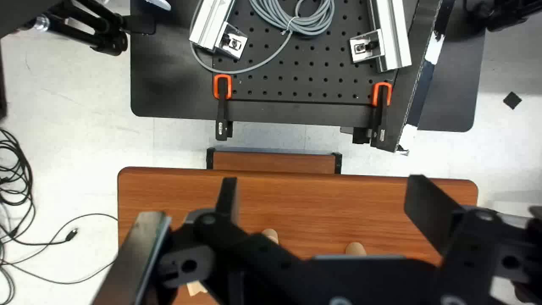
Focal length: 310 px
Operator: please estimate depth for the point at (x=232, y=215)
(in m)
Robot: around 0.131 metres
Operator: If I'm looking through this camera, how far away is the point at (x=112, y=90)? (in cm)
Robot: around 127.0 centimetres
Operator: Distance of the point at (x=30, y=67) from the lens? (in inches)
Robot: around 49.3 inches
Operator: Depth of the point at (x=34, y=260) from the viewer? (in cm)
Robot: around 135.1 centimetres
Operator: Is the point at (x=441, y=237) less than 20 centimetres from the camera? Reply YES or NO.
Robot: YES
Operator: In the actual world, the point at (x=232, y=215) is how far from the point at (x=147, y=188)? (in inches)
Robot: around 16.9 inches
